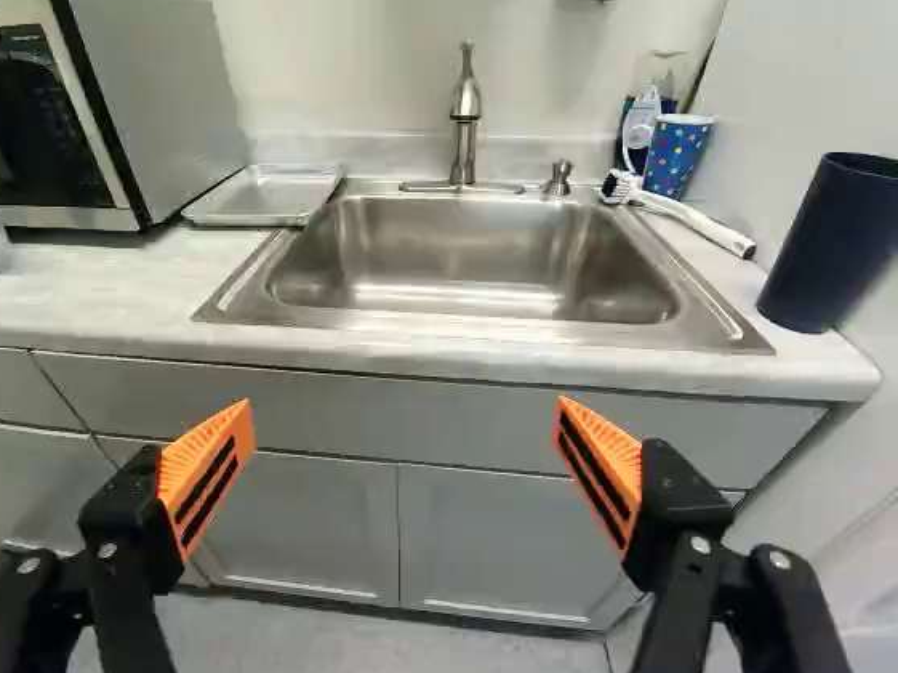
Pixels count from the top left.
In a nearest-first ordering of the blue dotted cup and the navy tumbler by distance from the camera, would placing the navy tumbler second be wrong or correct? wrong
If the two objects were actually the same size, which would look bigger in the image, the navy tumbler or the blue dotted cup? the navy tumbler
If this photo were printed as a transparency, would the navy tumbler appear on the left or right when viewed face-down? left
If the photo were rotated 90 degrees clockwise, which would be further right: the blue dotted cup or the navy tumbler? the blue dotted cup
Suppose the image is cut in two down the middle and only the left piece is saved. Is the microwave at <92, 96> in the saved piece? yes
